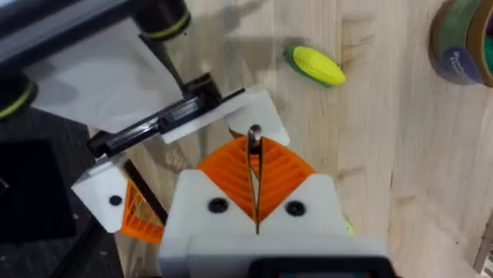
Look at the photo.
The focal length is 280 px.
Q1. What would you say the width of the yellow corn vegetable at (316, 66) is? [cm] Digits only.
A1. 3.4

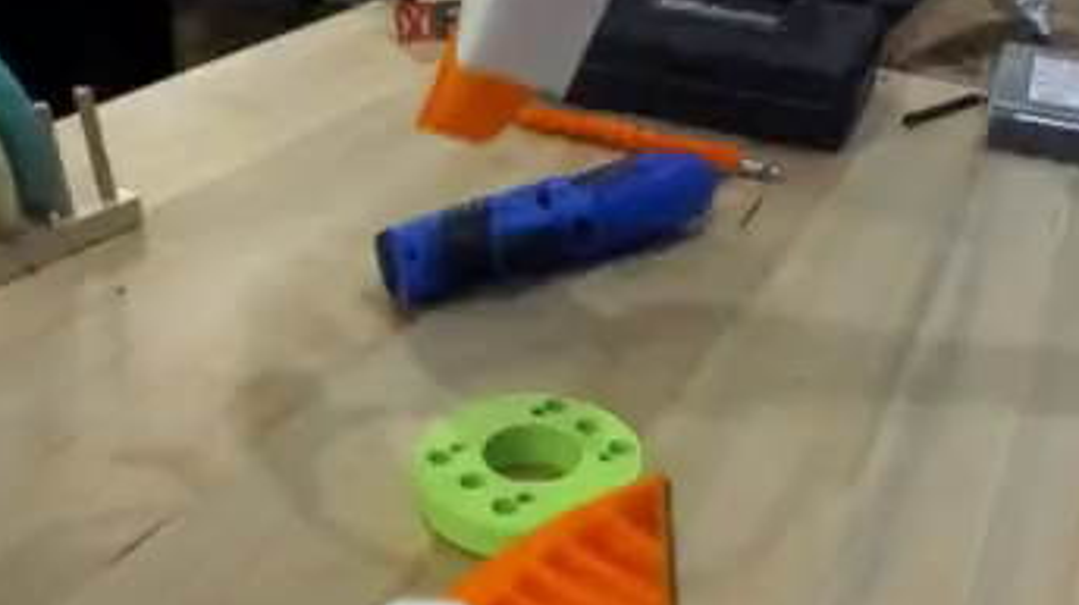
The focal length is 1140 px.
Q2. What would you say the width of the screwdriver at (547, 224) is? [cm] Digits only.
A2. 4.9

